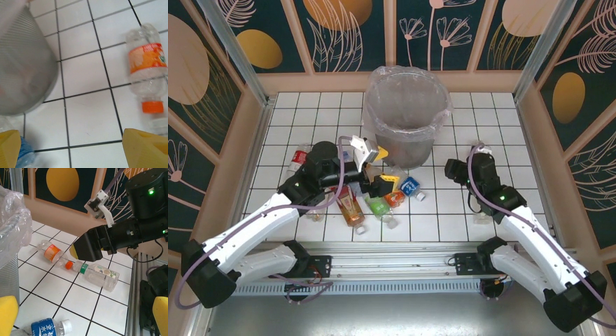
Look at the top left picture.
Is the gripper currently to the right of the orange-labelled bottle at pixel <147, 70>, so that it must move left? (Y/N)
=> N
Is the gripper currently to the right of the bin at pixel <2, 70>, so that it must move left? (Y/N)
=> Y
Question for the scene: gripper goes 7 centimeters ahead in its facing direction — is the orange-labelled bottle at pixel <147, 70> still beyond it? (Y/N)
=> Y
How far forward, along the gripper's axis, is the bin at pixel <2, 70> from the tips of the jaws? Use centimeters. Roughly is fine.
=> 11 centimeters
